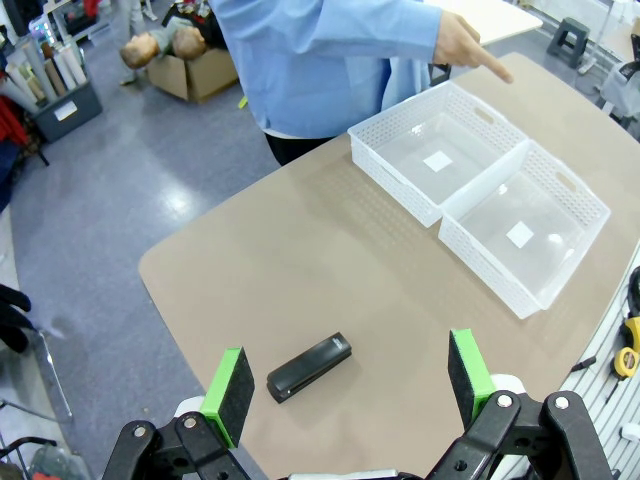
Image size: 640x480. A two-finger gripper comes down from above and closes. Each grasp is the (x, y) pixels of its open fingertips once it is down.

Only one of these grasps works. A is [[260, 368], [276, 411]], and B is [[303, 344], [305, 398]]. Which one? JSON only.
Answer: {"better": "B", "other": "slips"}

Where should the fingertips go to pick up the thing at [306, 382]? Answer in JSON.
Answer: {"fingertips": [[304, 342], [314, 395]]}

